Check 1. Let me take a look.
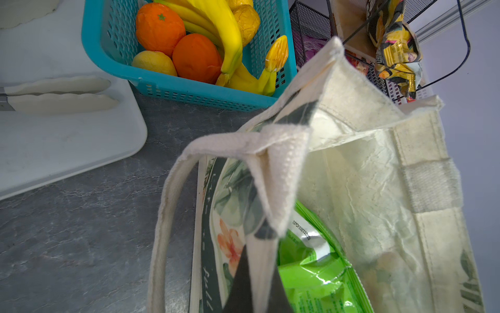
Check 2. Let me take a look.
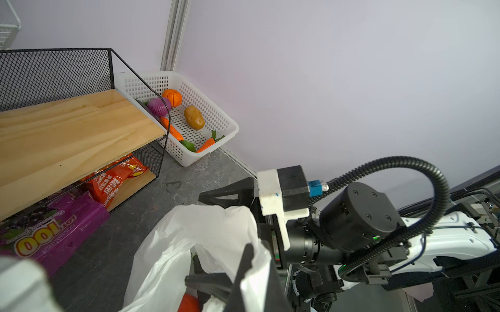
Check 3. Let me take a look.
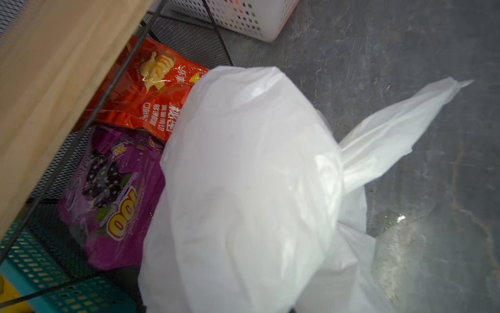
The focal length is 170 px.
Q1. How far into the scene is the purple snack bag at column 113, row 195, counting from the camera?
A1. 211 mm.

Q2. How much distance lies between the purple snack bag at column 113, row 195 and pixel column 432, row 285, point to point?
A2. 374 mm.

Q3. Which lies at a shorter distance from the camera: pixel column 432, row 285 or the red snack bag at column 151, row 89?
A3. Pixel column 432, row 285.

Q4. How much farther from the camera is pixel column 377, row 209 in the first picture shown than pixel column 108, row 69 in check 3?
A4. 38 mm.

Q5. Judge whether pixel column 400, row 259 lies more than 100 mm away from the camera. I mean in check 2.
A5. Yep.

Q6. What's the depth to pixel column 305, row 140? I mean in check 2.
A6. 643 mm.

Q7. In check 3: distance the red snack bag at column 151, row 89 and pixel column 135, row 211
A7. 158 mm.

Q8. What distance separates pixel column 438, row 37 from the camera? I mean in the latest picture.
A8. 253 mm.

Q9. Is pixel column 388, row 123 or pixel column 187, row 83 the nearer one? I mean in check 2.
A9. Pixel column 388, row 123.

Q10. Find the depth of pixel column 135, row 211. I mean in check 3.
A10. 197 mm.

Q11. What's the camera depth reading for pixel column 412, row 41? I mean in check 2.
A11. 433 mm.

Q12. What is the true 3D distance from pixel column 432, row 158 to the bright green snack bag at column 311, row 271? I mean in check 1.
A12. 137 mm.

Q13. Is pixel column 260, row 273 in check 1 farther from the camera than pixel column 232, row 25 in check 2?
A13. Nope.

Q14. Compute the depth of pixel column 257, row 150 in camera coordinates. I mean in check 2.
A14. 730 mm.

